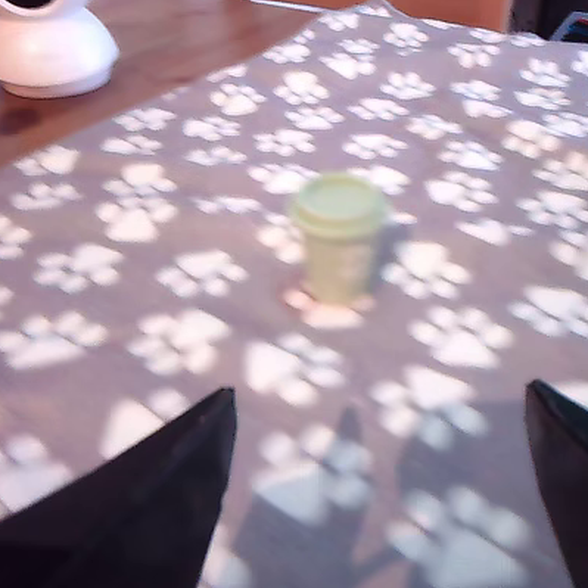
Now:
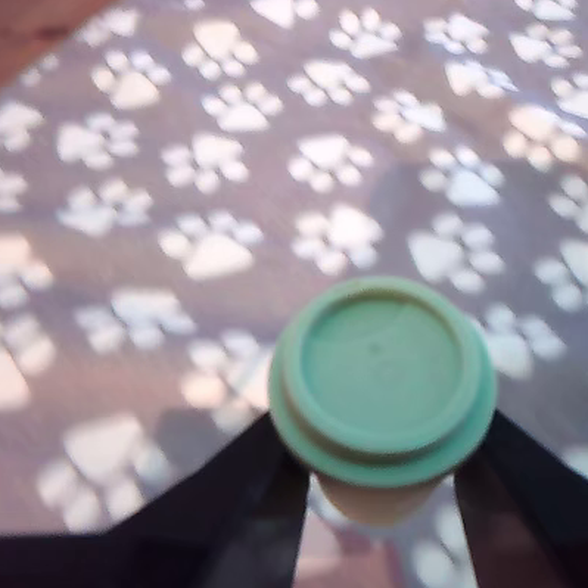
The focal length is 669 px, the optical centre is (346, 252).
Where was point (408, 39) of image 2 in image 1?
[439, 90]
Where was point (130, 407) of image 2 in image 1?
[223, 246]
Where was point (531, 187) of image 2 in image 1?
[521, 165]
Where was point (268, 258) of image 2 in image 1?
hidden
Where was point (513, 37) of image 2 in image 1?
[517, 93]
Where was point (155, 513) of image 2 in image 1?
on the gripper
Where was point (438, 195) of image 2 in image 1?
[450, 162]
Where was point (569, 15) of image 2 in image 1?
[563, 84]
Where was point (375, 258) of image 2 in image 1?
[400, 191]
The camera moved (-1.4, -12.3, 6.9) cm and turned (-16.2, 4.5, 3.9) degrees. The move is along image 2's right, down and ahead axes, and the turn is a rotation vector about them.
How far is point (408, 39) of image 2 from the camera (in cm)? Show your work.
Same point in image 1: (439, 90)
Lens distortion: small
Without the rotation = (439, 90) rotated by (16.2, -4.5, -3.9) degrees = (374, -134)
Disparity in y = -134 − 39 = -173 px
Pixels from centre = -134 − 252 = -386 px
Depth = (focal length × move down − pixels from centre × move ahead) ÷ disparity = (669 × (-12.3) − (-386) × 6.9) ÷ (-173) = (-8228.7 − (-2663.4)) ÷ (-173) = -5565.3 ÷ (-173) = 32.2 cm
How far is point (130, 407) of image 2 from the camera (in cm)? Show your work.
Same point in image 1: (223, 246)
Lens distortion: small
Without the rotation = (223, 246) rotated by (16.2, -4.5, -3.9) degrees = (154, 60)
Disparity in y = 60 − 407 = -347 px
Pixels from centre = 60 − 252 = -192 px
Depth = (focal length × move down − pixels from centre × move ahead) ÷ disparity = (669 × (-12.3) − (-192) × 6.9) ÷ (-347) = (-8228.7 − (-1324.8)) ÷ (-347) = -6903.9 ÷ (-347) = 19.9 cm
